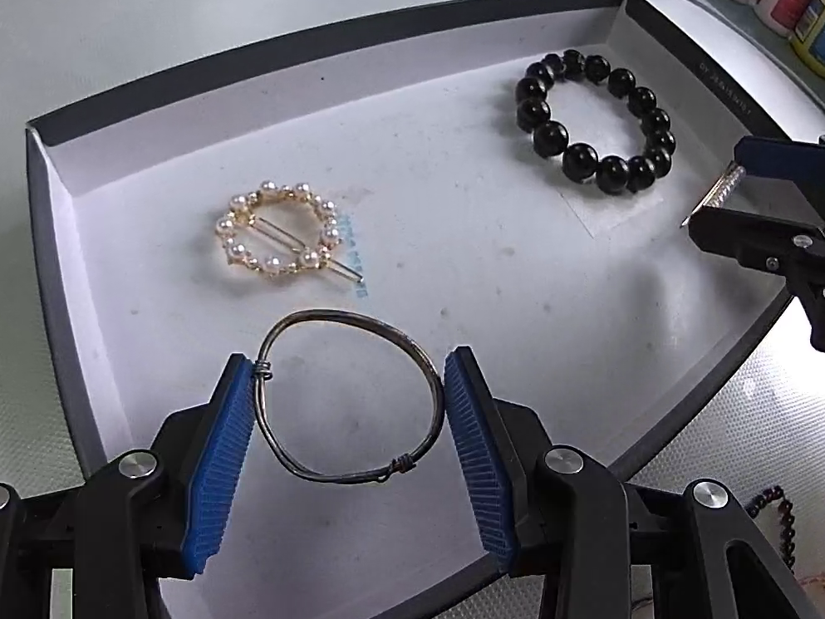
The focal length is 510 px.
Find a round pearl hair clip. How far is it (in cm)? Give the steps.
Location: (304, 258)
Opposite edges: (215, 226), (340, 233)
Span in pixels = √((340 − 215)² + (233 − 226)²) = 125 px
True span ≈ 4.1 cm
Depth = focal length × true span ÷ span in pixels = 510 × 4.1 ÷ 125 = 16.7 cm
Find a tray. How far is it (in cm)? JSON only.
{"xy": [591, 311], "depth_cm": 16.3}
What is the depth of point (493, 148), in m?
0.20
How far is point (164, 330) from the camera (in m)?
0.15
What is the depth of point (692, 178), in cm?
20.6
